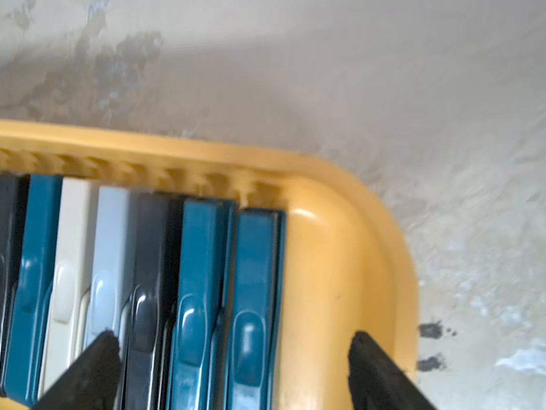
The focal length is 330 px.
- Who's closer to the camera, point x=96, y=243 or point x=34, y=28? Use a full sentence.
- Of point x=96, y=243 and point x=34, y=28, nearest the camera position is point x=96, y=243.
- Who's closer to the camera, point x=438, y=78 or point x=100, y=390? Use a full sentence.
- Of point x=438, y=78 and point x=100, y=390, nearest the camera position is point x=100, y=390.
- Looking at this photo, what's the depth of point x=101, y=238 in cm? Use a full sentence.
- The depth at point x=101, y=238 is 18.4 cm.
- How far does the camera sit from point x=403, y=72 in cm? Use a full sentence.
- Point x=403, y=72 is at a depth of 19.3 cm.
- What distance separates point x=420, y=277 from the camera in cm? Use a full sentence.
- From where the picture was taken, point x=420, y=277 is about 19.7 cm away.
